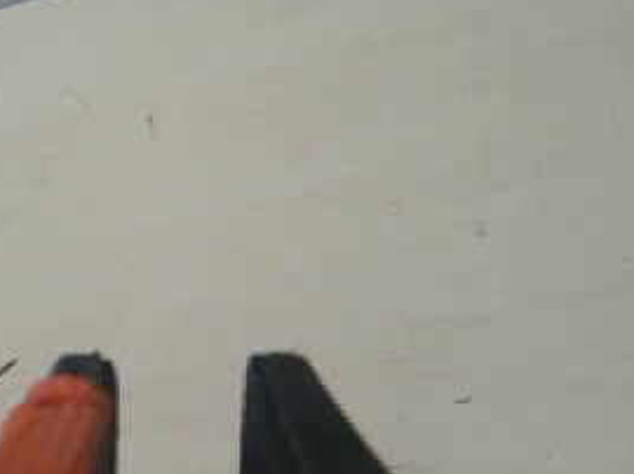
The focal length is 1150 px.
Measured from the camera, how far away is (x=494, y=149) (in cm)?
45.1

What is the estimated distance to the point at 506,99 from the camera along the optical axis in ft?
1.554

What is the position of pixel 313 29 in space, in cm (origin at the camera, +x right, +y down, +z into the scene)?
(-0.1, -10.1, 55.9)

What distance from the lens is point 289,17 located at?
1.881ft

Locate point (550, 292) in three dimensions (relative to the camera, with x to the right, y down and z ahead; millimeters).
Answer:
(74, 17, 386)

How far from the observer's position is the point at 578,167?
0.431m

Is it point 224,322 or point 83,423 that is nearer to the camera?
point 83,423

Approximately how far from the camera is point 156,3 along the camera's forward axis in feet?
2.050

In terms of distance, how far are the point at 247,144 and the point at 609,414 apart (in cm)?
20.5

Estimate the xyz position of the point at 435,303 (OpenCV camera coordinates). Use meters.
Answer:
(0.039, 0.022, 0.393)

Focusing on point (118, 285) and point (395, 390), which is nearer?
point (395, 390)

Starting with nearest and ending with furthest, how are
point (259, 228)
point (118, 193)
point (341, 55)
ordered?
point (259, 228)
point (118, 193)
point (341, 55)

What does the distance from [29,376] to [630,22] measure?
0.284 m

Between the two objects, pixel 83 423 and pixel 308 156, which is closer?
pixel 83 423

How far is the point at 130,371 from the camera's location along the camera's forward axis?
40.3 centimetres

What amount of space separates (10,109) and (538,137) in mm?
272

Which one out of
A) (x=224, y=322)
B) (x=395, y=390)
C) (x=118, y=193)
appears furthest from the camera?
(x=118, y=193)

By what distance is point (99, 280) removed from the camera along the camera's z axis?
44.6 cm

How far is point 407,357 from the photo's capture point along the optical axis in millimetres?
378

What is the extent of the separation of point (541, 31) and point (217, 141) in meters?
0.147

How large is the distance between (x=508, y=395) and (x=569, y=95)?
155 millimetres

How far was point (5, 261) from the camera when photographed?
0.471 meters

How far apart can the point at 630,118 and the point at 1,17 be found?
0.384 metres
